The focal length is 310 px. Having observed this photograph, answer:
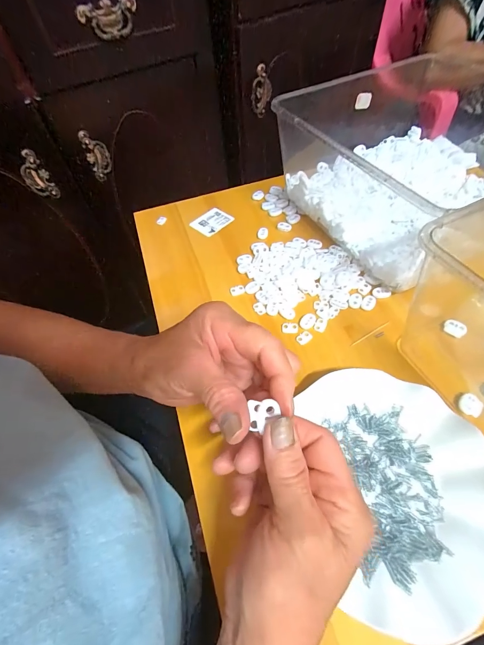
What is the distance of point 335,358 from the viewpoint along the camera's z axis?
1.137ft

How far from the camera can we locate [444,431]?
278 mm

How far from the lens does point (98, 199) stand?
0.63 meters

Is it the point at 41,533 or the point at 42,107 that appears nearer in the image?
the point at 41,533

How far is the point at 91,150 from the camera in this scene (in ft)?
1.88

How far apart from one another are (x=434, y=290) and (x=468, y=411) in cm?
14.5

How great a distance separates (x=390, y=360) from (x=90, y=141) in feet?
2.03

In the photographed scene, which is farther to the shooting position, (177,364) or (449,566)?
(449,566)

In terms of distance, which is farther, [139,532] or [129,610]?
[139,532]

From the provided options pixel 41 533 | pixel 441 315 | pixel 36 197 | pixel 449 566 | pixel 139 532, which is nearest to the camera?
pixel 41 533

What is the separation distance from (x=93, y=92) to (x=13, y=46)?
0.359ft

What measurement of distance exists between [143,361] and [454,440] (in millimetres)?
274

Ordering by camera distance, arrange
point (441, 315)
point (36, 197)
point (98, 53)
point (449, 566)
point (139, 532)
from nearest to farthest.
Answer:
point (139, 532), point (449, 566), point (441, 315), point (98, 53), point (36, 197)

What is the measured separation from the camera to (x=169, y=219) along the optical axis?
0.51m

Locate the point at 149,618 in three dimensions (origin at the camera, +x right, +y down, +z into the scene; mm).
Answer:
(-53, 169, 176)

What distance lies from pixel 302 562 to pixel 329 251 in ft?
1.20

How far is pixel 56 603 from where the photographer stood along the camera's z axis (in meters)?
0.16

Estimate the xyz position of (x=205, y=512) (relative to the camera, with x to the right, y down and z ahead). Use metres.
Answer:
(-0.032, 0.169, 0.273)

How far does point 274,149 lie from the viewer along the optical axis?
2.622 feet

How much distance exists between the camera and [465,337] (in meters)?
0.34

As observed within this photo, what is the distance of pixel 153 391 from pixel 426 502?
0.24 metres

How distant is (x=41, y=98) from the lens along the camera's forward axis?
1.628 feet

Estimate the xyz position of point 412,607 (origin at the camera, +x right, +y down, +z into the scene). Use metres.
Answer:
(0.116, 0.194, 0.210)
